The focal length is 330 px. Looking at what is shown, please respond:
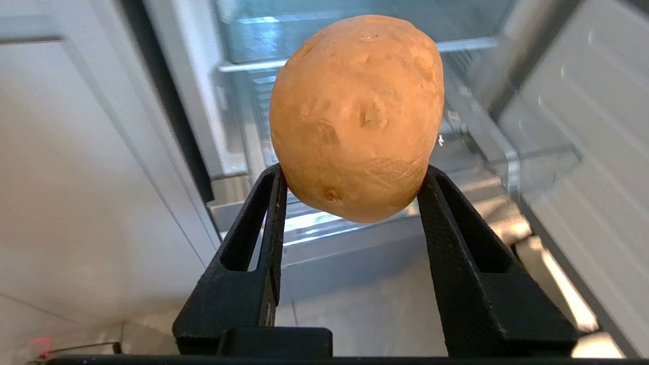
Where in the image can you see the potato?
(358, 114)

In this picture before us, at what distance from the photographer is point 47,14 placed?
13.24 inches

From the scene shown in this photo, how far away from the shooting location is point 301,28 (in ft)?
1.57

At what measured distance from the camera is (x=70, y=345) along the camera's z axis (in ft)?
3.26

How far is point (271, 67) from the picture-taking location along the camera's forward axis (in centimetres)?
48.8

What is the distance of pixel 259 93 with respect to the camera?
51.0 centimetres

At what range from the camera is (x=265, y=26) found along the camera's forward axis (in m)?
0.45

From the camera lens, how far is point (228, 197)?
564 millimetres
